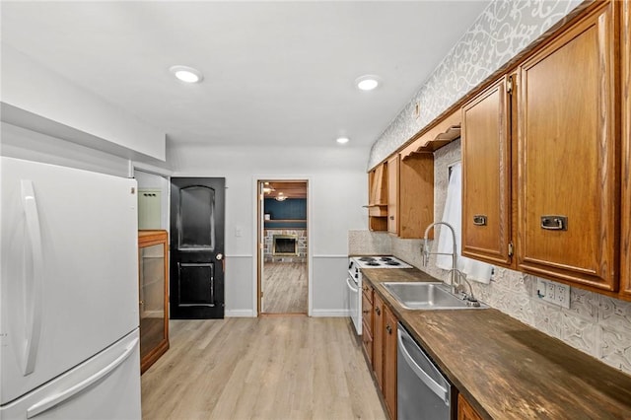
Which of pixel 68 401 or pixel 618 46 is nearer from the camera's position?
pixel 618 46

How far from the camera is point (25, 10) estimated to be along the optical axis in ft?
4.36

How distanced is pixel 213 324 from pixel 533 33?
14.1 ft

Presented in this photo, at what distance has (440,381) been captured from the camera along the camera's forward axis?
118 cm

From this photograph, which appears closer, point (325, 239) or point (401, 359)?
point (401, 359)

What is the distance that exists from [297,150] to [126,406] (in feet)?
10.8

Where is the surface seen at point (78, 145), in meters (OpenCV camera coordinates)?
(-2.04, -0.56, 2.44)

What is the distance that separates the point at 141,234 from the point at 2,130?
1.22 m

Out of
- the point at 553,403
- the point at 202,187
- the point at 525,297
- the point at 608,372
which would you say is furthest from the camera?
the point at 202,187

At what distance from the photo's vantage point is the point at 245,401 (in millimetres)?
2316

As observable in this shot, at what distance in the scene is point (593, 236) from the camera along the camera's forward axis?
0.84 metres

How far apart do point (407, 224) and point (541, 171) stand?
173 cm

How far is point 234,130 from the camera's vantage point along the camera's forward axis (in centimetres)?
325

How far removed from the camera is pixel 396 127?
278cm

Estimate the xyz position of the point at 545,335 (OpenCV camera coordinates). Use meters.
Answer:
(1.13, 0.62, 1.39)

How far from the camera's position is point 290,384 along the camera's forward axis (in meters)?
2.55

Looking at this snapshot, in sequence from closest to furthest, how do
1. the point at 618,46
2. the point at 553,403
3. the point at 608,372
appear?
the point at 618,46 → the point at 553,403 → the point at 608,372

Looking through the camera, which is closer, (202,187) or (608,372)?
(608,372)

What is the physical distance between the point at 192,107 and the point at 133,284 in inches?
62.6

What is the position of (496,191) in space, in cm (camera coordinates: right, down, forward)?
(81, -8, 127)

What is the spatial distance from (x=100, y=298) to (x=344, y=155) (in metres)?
3.37

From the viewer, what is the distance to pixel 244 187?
14.1 feet

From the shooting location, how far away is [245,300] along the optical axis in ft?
14.0
